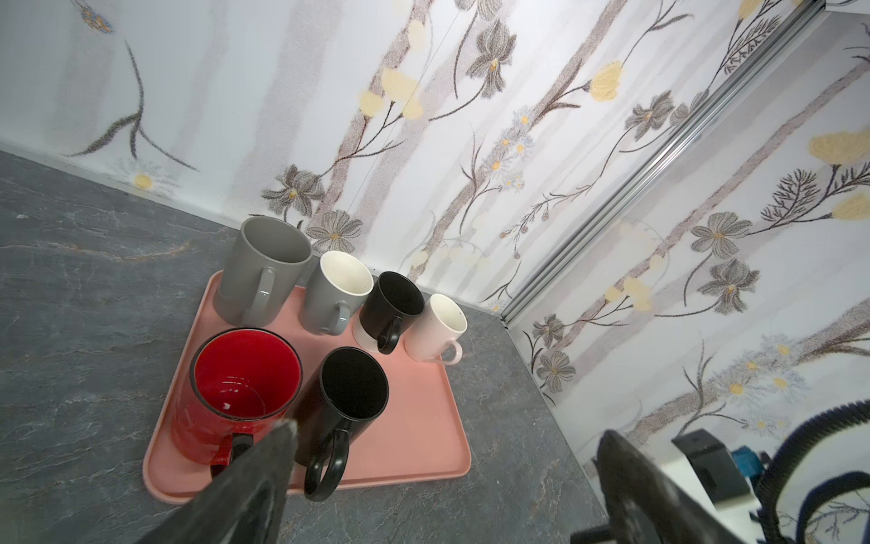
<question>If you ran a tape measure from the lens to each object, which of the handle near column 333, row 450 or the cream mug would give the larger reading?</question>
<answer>the cream mug</answer>
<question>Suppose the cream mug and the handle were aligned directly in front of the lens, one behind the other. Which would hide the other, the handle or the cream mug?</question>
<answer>the handle</answer>
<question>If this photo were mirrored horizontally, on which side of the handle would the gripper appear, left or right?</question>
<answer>left</answer>
